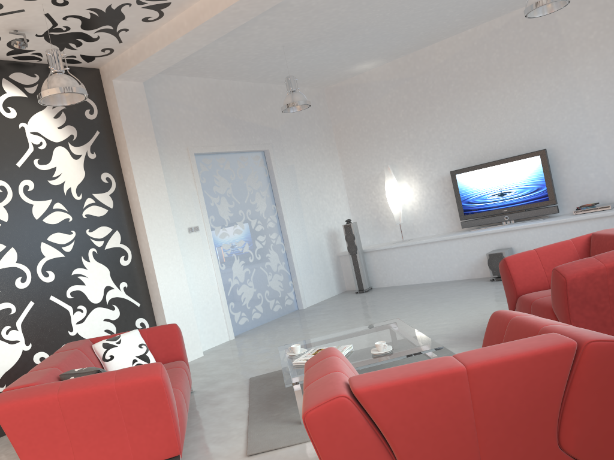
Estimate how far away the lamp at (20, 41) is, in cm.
469.8
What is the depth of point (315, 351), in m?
3.962
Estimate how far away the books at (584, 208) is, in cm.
684.2
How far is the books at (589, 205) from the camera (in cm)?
680.8
